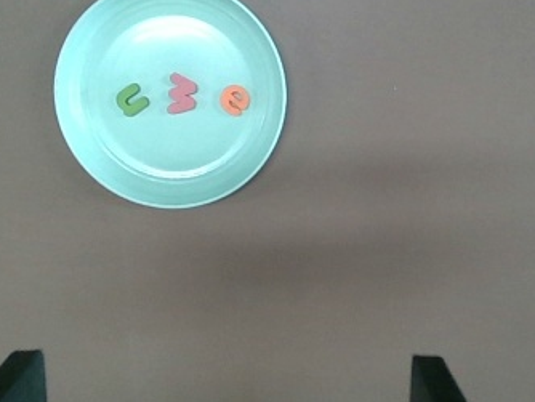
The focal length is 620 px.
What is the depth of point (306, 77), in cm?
55.2
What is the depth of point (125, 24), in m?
0.537
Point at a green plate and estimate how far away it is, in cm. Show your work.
Location: (160, 181)
Endpoints: (53, 93), (287, 93)
Span in pixels = 287 − 53 = 234 px
Physical span ≈ 20.0 cm
Depth = focal length × physical span / span in pixels = 620 × 20.0 / 234 = 53.0 cm
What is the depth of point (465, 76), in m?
0.552
